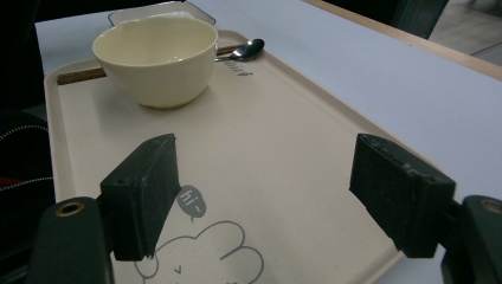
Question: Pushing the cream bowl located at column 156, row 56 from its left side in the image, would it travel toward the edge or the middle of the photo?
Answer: The middle

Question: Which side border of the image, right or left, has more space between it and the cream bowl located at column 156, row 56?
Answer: Right

